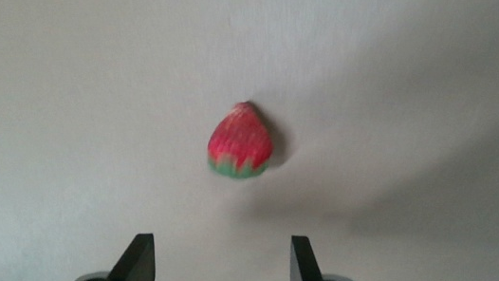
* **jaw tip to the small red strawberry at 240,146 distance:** 5 cm.
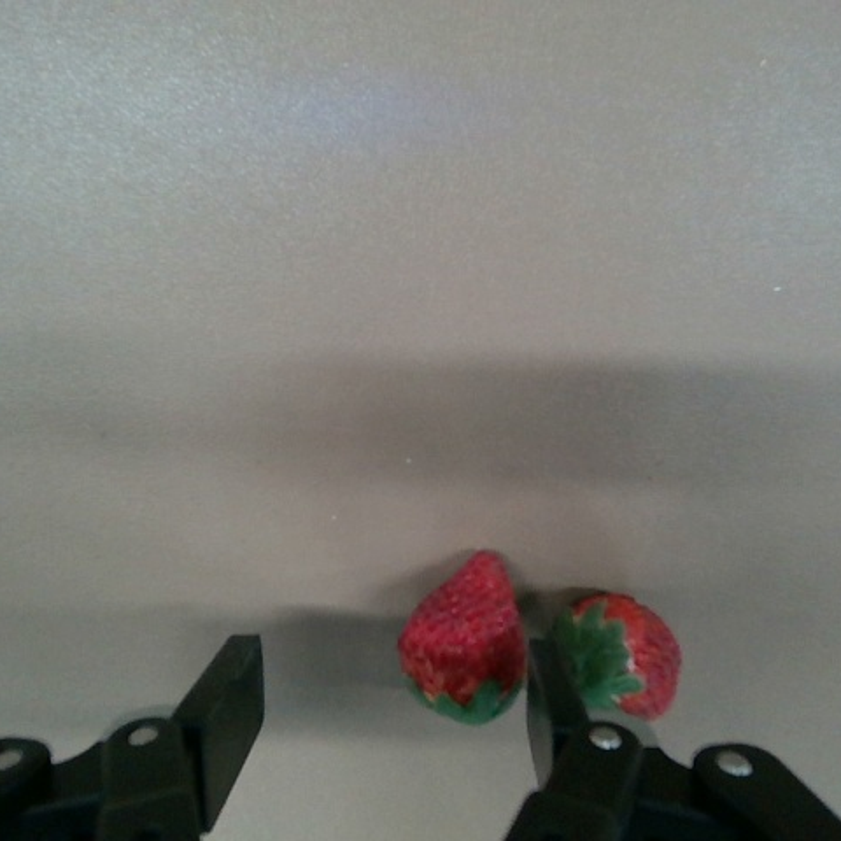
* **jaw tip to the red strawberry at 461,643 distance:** 2 cm.
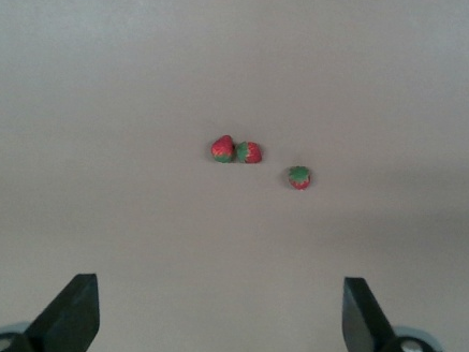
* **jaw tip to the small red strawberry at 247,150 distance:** 41 cm.
